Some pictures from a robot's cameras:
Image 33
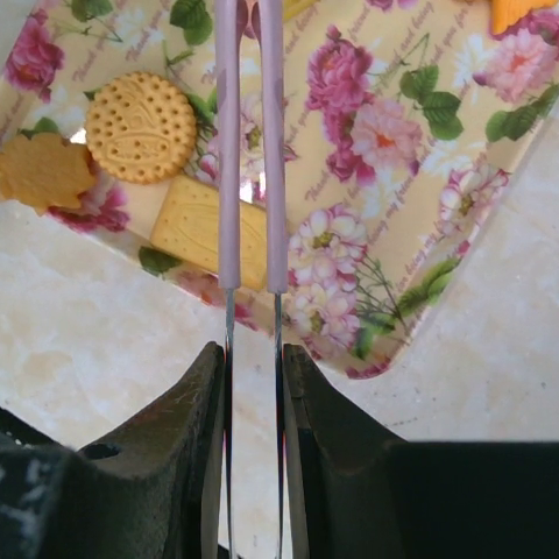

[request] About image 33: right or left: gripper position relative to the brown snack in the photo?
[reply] Right.
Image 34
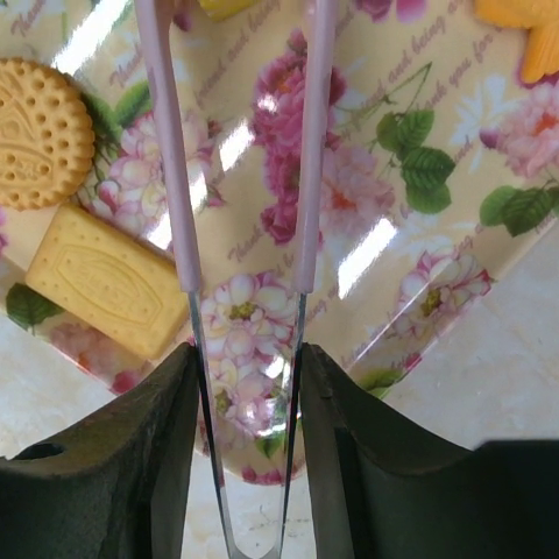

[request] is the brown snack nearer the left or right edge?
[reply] Left.
